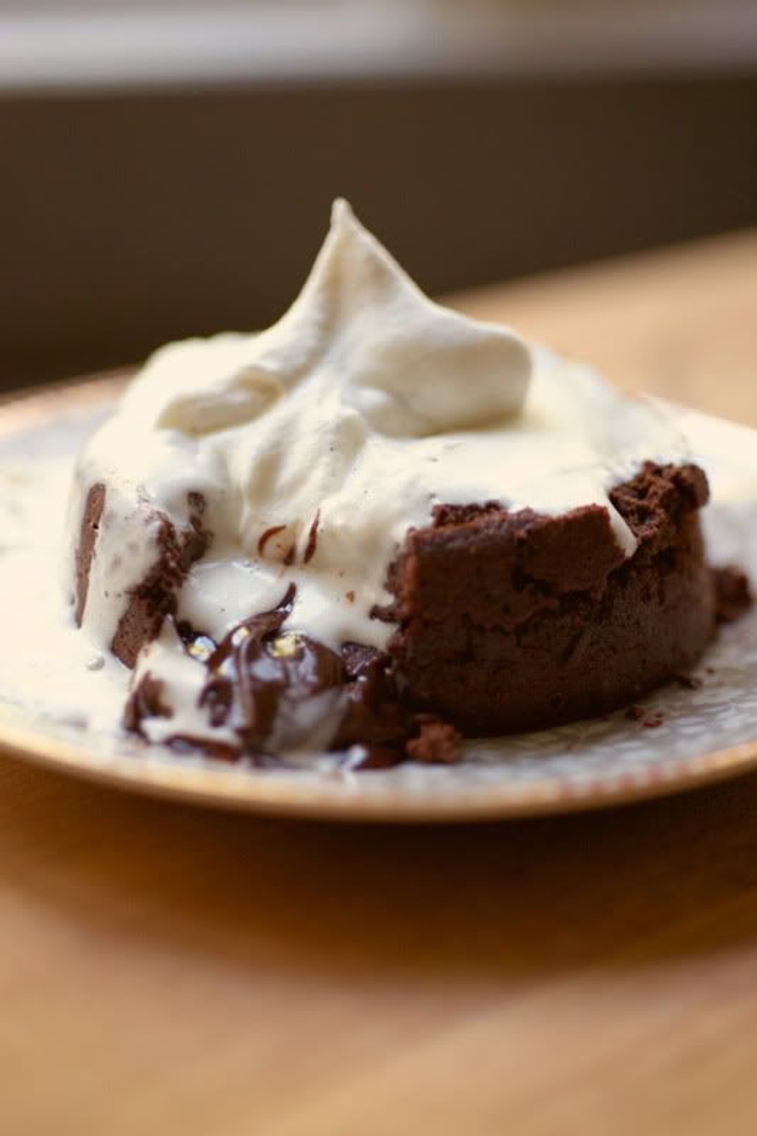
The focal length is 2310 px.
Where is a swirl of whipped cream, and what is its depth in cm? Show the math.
Position in the image: (345, 449)
Opposite edges: (73, 513), (652, 406)
Span in the image = sqrt((652 - 73)^2 + (513 - 406)^2) = 589 px
True span ≈ 7.4 cm
Distance from the camera = focal length * true span / span in the image = 2310 * 7.4 / 589 = 29.0 cm
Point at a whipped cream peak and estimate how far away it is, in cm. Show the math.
Position in the image: (347, 355)
Opposite edges: (142, 372), (523, 344)
Span in the image = sqrt((523 - 142)^2 + (372 - 344)^2) = 382 px
True span ≈ 4.9 cm
Distance from the camera = focal length * true span / span in the image = 2310 * 4.9 / 382 = 29.6 cm
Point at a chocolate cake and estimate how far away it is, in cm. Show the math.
Position in the image: (384, 530)
Opposite edges: (71, 524), (747, 587)
Span in the image = sqrt((747 - 71)^2 + (587 - 524)^2) = 679 px
True span ≈ 8.2 cm
Distance from the camera = focal length * true span / span in the image = 2310 * 8.2 / 679 = 27.9 cm
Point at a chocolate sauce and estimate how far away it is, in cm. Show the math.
Position in the image: (298, 697)
Opposite edges: (148, 672), (455, 732)
Span in the image = sqrt((455 - 148)^2 + (732 - 672)^2) = 313 px
True span ≈ 3.6 cm
Distance from the camera = focal length * true span / span in the image = 2310 * 3.6 / 313 = 26.6 cm
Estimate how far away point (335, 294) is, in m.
0.302
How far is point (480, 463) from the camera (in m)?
0.279
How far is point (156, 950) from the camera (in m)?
0.238
